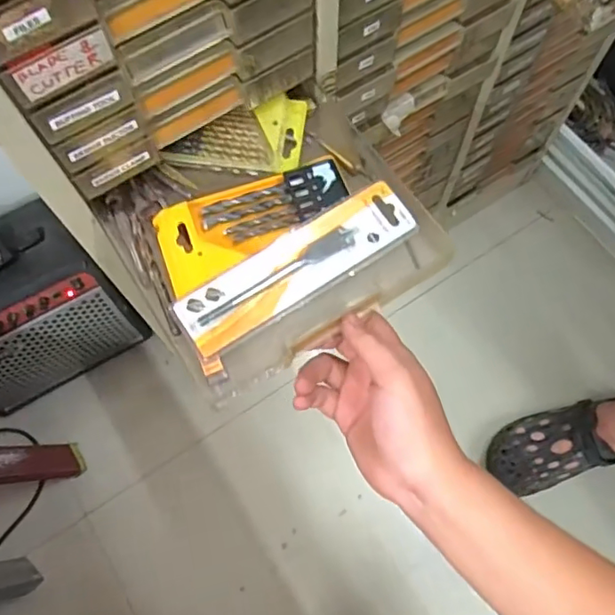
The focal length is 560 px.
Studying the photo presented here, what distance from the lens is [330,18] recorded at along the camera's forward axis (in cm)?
45.9

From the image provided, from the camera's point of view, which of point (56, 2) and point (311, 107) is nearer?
point (56, 2)

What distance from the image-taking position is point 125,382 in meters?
1.02

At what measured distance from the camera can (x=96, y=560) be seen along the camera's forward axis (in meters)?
0.96

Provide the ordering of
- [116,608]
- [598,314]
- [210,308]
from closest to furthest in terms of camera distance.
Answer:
[210,308] → [116,608] → [598,314]

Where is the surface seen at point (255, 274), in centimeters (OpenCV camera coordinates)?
(-4.2, -2.7, 45.7)

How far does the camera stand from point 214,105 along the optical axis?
0.48 m

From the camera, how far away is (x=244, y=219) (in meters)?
0.49

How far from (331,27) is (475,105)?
0.35 meters

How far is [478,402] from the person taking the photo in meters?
1.00

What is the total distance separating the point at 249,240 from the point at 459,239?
726mm

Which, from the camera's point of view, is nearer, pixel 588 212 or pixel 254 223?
pixel 254 223

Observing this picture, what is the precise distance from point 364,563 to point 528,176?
0.81 meters

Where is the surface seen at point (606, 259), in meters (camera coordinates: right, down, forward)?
(0.588, -0.093, 1.106)

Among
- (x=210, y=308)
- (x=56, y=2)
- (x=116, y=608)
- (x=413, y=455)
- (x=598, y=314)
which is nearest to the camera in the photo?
(x=56, y=2)

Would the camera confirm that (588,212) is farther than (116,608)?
Yes

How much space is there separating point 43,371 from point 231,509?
1.321 feet

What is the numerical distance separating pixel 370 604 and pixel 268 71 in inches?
31.73

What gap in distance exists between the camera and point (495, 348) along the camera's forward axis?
3.511ft

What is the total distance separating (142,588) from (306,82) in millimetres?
826

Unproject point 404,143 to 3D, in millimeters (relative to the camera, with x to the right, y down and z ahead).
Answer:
(132, -222, 761)

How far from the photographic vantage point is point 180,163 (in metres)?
0.51

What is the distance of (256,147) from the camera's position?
0.52m
